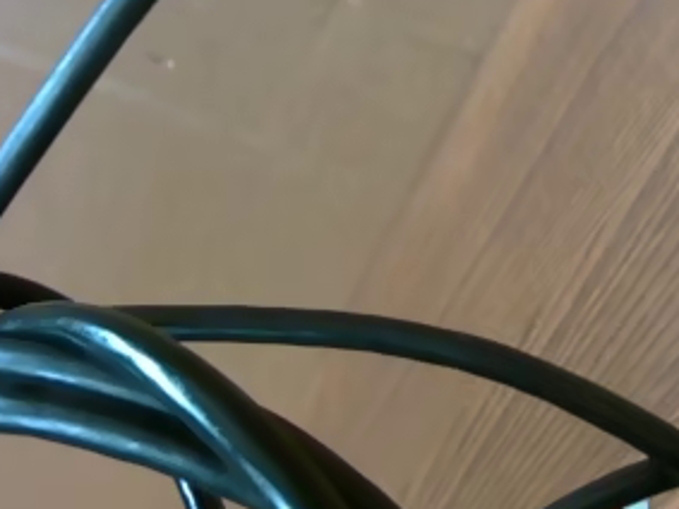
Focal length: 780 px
The range from the camera to the spot at pixel (85, 483) is 39 inches.
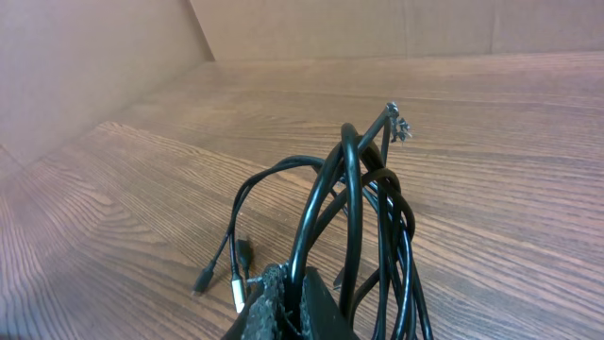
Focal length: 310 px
The range from the camera to the spot at pixel (277, 250) is 13 inches.
